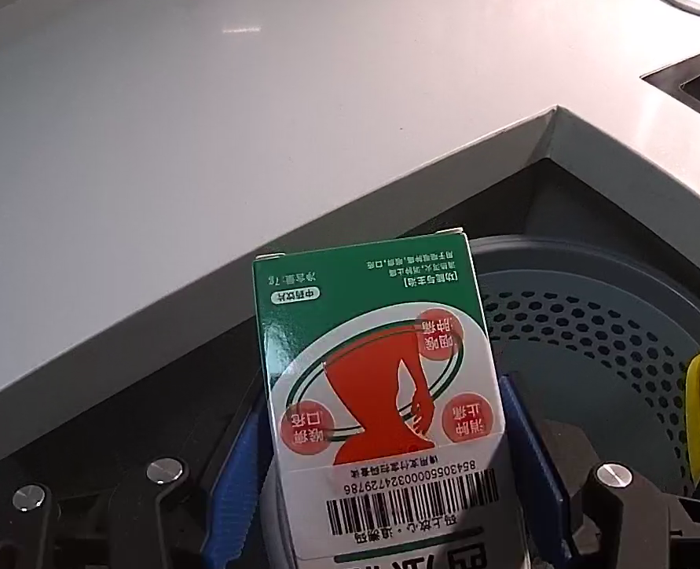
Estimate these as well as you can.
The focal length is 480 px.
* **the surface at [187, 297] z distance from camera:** 174 millimeters
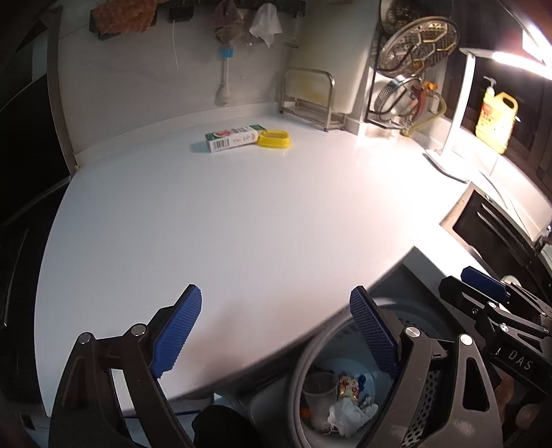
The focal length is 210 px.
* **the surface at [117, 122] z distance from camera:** 384 millimeters
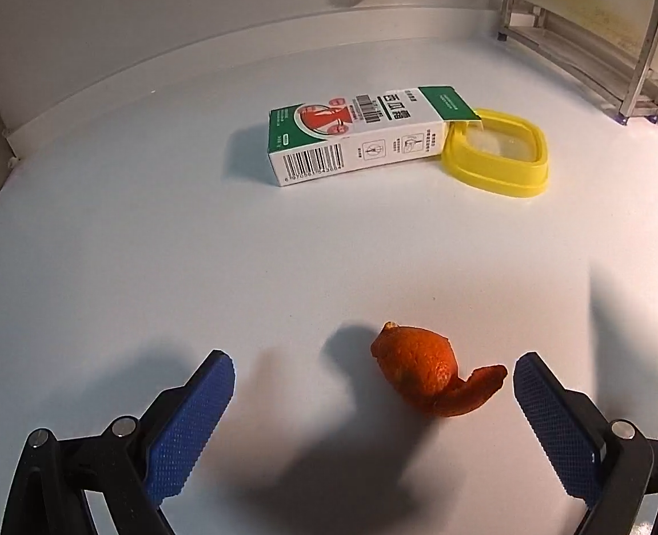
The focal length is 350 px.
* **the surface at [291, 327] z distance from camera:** 149 millimeters
